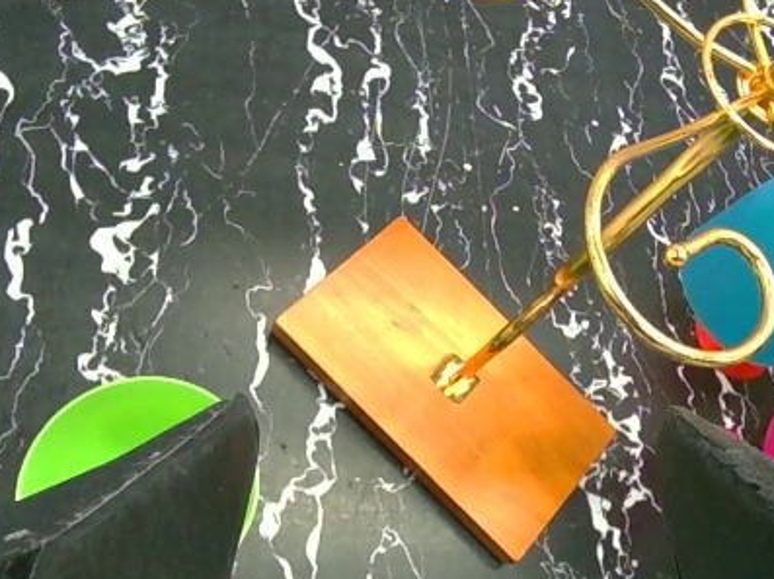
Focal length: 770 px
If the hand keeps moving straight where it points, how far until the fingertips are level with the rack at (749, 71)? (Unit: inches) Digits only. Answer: 5.3
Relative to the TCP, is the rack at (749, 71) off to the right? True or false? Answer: True
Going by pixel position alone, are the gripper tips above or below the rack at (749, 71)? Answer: Below
